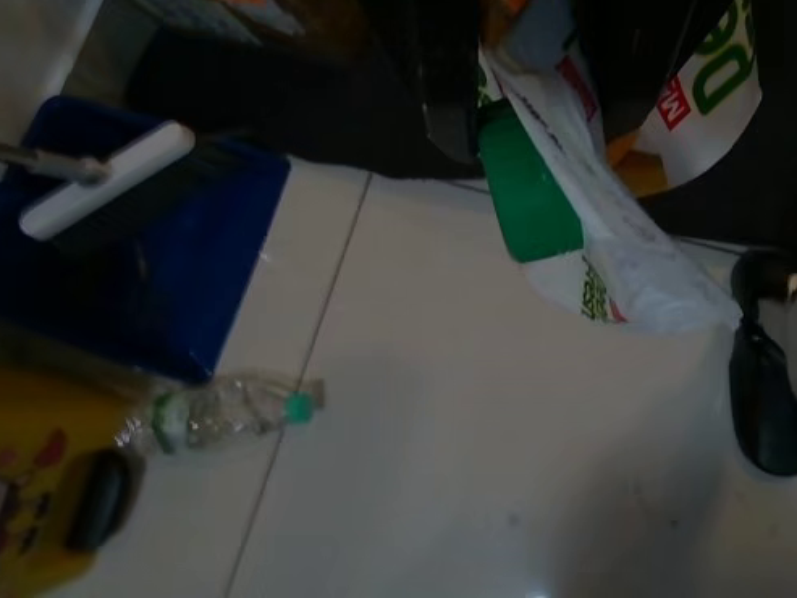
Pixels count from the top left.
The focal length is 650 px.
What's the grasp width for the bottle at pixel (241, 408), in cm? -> It's about 6.5 cm across.
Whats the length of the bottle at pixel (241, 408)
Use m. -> It comes to about 0.214 m.
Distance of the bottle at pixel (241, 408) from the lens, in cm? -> Roughly 64.1 cm.
